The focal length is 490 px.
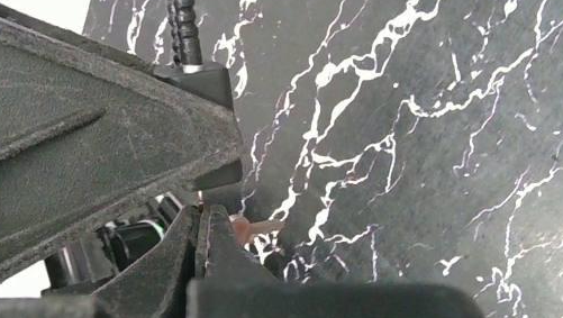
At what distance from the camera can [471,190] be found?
32.1cm

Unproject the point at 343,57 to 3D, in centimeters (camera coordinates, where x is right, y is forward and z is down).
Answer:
(4.5, 36.9, -7.5)

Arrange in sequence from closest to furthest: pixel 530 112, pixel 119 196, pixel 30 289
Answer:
pixel 119 196 < pixel 530 112 < pixel 30 289

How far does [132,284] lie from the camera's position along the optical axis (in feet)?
0.264

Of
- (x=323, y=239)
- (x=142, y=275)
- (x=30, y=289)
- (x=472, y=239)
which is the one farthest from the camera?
(x=30, y=289)

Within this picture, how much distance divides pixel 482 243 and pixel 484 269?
0.053 feet

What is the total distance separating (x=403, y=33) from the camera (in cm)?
33.9

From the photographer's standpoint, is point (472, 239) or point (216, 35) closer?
point (472, 239)

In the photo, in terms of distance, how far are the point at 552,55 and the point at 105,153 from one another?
26.8 centimetres

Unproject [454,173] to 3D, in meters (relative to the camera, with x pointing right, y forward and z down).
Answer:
(0.110, 0.326, 0.009)

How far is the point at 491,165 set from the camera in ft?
1.024

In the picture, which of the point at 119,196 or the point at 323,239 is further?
the point at 323,239

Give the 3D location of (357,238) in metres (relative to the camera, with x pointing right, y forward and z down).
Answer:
(0.056, 0.375, 0.060)

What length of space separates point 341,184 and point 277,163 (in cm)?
6.4

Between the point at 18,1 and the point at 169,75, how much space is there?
564 millimetres

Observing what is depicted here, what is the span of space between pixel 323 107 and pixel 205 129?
0.905ft

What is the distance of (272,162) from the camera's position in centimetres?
42.2

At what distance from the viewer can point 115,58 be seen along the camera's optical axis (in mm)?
110

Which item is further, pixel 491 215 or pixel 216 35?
pixel 216 35

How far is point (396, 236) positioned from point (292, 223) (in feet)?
0.301

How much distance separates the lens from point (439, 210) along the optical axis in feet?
1.098

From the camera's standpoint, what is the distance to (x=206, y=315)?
38mm

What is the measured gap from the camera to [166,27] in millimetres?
495
